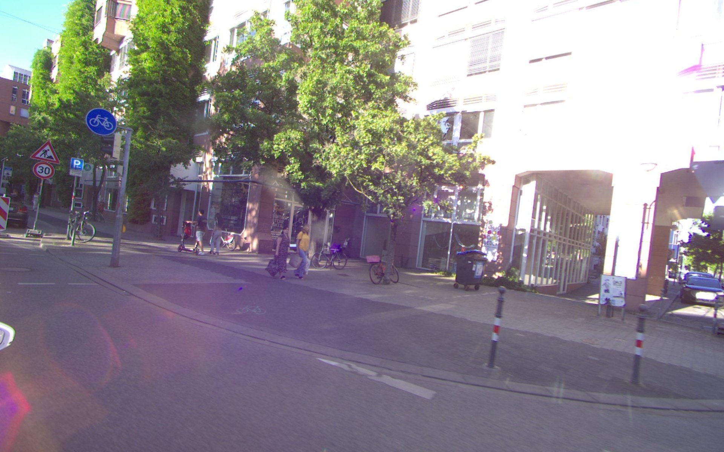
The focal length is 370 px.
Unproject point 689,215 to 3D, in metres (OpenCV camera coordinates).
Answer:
(19.76, -1.20, 22.60)

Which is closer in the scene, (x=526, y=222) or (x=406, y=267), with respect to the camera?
(x=526, y=222)

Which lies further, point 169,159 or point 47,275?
point 169,159

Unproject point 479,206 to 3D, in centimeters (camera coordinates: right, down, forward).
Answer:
(570, -141, 1825)

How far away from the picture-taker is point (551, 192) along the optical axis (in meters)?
20.5

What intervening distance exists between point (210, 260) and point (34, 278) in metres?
6.69

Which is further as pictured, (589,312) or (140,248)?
(140,248)

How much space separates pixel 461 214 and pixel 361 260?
607 cm

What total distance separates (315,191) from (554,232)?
42.4ft

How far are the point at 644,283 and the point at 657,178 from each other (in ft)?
11.7

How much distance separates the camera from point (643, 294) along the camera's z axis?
514 inches

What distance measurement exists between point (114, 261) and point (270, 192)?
29.9ft

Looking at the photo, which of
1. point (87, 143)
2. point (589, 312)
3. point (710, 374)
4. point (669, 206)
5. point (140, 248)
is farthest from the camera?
point (87, 143)

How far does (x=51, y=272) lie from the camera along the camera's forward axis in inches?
306

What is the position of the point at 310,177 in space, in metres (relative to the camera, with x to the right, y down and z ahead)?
(-1.83, -1.93, 12.73)

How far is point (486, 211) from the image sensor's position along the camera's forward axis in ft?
55.8

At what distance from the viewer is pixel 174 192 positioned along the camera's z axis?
18118mm

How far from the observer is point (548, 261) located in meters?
21.5

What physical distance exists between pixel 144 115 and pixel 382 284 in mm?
17736

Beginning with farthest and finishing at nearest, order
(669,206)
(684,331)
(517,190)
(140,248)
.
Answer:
(669,206)
(517,190)
(140,248)
(684,331)

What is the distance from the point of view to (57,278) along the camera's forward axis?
720 centimetres

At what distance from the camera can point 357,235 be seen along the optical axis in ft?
74.2

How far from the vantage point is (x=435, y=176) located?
458 inches
